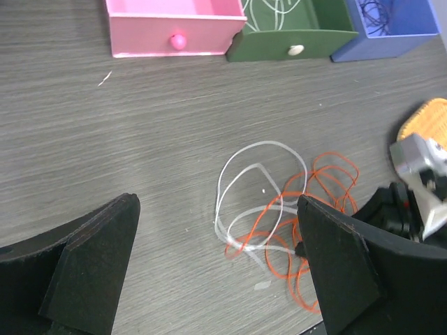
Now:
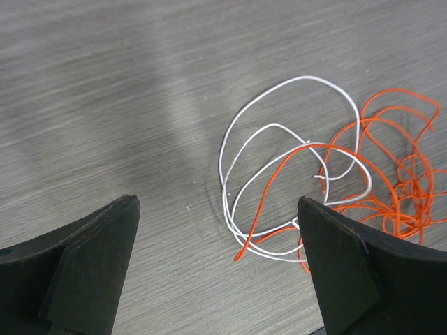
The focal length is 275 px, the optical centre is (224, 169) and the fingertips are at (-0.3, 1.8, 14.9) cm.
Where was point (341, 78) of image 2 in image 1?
[294, 146]
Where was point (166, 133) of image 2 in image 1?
[175, 180]
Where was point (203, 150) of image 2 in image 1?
[198, 191]
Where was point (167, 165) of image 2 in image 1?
[174, 200]
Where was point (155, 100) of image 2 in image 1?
[169, 160]
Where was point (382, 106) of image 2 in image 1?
[322, 164]
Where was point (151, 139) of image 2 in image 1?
[165, 183]
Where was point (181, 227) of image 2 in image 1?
[181, 243]
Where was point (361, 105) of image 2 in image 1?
[309, 163]
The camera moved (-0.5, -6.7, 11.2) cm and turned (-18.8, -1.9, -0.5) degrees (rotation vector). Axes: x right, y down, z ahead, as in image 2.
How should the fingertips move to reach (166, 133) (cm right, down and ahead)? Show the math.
Match in image 1: (175, 180)
Lens distortion: small
Corrected for the turn = (175, 180) rotated by (18.8, 1.9, 0.5) degrees = (183, 87)
Disparity in y = 87 - 133 = -46 px
Pixels from centre = 87 - 169 = -82 px
Depth = (focal length * move down - pixels from centre * move ahead) / disparity = (275 * (-6.7) - (-82) * 11.2) / (-46) = (-1842.5 - (-918.4)) / (-46) = -924.1 / (-46) = 20.1 cm
Right of the camera = (x - centre x) * depth / focal length = (166 - 224) * 20.1 / 275 = -4.2 cm
Down from the camera = (y - centre y) * depth / focal length = (133 - 169) * 20.1 / 275 = -2.6 cm
From the fingertips = (right, down, depth) - fingertips = (-4.2, -2.6, 20.1) - (-0.3, 1.8, 14.9) = (-3.9, -4.4, 5.2) cm
Is that point where the fingertips would close? no
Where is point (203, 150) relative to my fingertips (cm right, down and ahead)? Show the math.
Match in image 1: (198, 191)
Lens distortion: small
Corrected for the turn = (198, 191) rotated by (18.8, 1.9, 0.5) degrees = (207, 99)
Disparity in y = 99 - 150 = -51 px
Pixels from centre = 99 - 169 = -70 px
Depth = (focal length * move down - pixels from centre * move ahead) / disparity = (275 * (-6.7) - (-70) * 11.2) / (-51) = (-1842.5 - (-784)) / (-51) = -1058.5 / (-51) = 20.8 cm
Right of the camera = (x - centre x) * depth / focal length = (203 - 224) * 20.8 / 275 = -1.6 cm
Down from the camera = (y - centre y) * depth / focal length = (150 - 169) * 20.8 / 275 = -1.4 cm
From the fingertips = (right, down, depth) - fingertips = (-1.6, -1.4, 20.8) - (-0.3, 1.8, 14.9) = (-1.3, -3.2, 5.9) cm
Is that point where the fingertips would close? no
